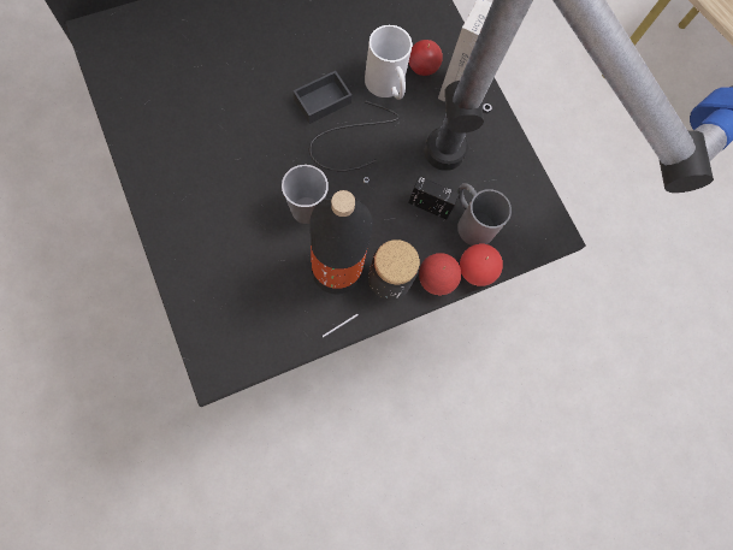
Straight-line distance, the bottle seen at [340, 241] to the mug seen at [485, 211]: 15.4 inches.
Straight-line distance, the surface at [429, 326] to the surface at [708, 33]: 59.6 inches.
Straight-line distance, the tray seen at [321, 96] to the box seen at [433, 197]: 12.2 inches.
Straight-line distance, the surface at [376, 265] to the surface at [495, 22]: 15.3 inches.
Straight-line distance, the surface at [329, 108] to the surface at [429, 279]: 15.1 inches.
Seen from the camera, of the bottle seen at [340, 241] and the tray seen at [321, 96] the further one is the tray.
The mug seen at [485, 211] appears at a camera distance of 42.8 inches.
